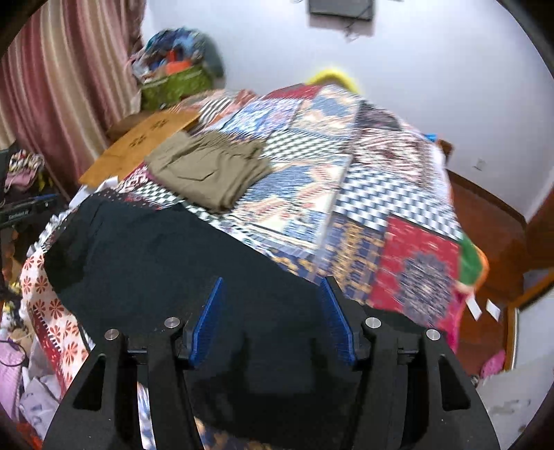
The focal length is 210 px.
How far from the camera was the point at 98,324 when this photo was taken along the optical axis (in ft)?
0.65

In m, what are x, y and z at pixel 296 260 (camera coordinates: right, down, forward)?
(0.037, 0.044, 0.299)

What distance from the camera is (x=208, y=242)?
0.28m

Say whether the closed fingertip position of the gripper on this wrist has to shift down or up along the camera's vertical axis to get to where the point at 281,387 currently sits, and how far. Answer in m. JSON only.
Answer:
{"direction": "down", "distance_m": 0.125}

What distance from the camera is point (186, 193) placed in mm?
391

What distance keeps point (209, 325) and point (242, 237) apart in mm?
247

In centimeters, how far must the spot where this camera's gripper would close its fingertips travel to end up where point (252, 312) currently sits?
11.8

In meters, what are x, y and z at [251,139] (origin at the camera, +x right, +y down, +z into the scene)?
(-0.052, -0.249, 0.557)

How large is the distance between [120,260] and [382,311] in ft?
1.27

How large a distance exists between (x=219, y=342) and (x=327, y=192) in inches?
10.83

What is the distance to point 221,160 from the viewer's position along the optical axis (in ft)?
1.44

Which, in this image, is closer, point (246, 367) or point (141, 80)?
point (246, 367)

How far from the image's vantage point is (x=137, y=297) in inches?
9.18

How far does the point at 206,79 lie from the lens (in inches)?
55.50

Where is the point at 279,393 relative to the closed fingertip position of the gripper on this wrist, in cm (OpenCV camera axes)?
(0.9, 13.0, 4.3)

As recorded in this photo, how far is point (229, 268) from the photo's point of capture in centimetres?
25.4

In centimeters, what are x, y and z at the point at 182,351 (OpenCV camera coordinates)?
(-3.1, 4.3, 6.2)

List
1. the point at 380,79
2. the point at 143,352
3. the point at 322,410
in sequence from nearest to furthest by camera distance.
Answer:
the point at 143,352
the point at 322,410
the point at 380,79

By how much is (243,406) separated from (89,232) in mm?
383

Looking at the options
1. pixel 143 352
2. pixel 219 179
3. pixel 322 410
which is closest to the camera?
pixel 143 352

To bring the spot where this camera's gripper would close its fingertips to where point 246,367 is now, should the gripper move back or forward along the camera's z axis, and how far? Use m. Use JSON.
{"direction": "forward", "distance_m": 0.059}

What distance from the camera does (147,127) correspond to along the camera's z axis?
0.78 metres

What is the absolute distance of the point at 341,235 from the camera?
0.986ft

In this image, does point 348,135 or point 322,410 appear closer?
point 322,410

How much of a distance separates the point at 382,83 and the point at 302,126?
1.03 meters

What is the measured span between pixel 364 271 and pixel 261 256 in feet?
0.47
